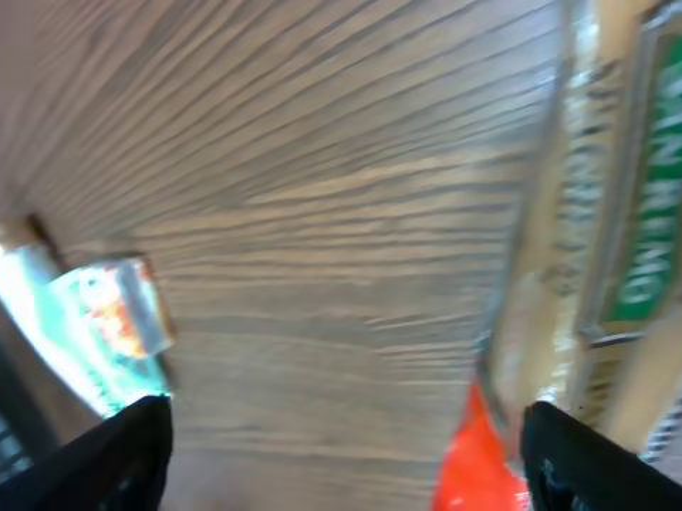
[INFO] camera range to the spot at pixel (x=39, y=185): 15.3 inches
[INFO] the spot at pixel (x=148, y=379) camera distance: 15.0 inches
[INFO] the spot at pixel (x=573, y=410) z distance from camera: 5.0 inches
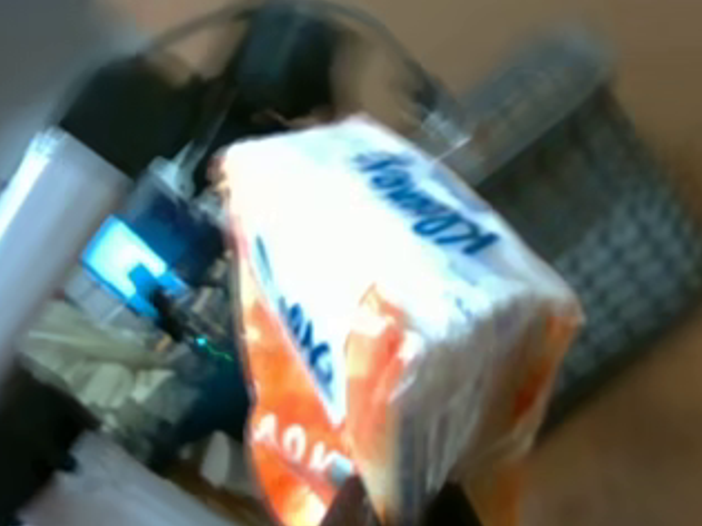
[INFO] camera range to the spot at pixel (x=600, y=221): 25.4 inches
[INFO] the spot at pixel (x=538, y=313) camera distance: 3.4 inches
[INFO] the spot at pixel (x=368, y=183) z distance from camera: 4.2 inches
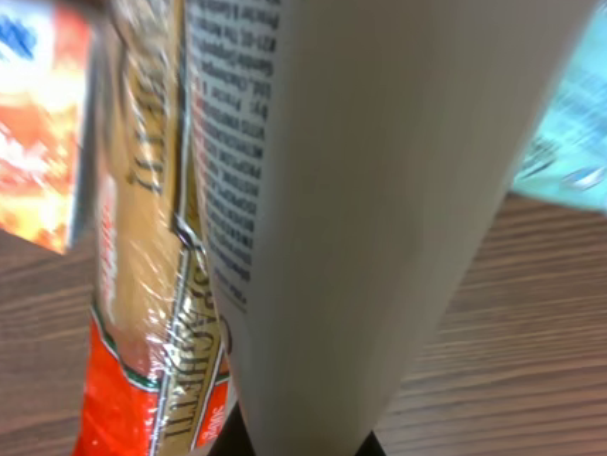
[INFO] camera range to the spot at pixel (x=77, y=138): 5.0 inches
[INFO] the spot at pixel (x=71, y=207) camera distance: 5.5 inches
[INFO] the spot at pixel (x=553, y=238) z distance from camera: 6.9 inches
